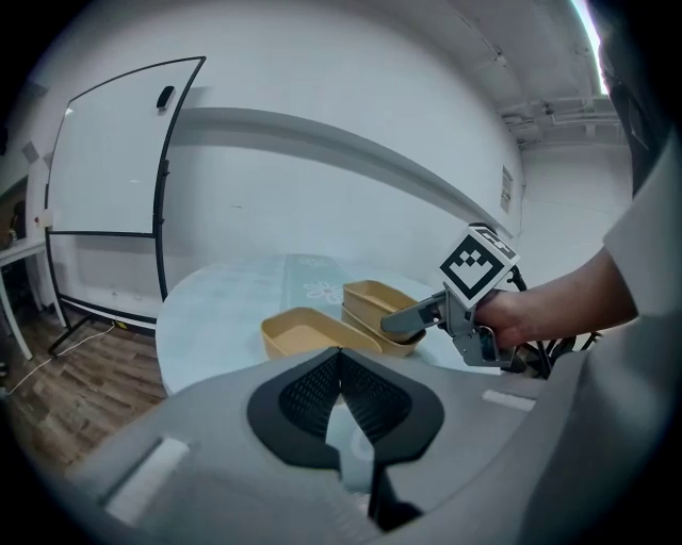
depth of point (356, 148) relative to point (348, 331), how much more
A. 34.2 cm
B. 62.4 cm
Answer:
B. 62.4 cm
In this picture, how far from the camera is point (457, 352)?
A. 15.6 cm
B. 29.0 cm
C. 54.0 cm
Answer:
B. 29.0 cm
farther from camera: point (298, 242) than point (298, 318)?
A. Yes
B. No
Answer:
A. Yes
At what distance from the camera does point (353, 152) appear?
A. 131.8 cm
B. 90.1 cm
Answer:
B. 90.1 cm
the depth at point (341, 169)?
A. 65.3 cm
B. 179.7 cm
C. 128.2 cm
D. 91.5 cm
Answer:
D. 91.5 cm
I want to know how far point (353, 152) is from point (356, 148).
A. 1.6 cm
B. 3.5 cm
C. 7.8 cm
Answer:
B. 3.5 cm
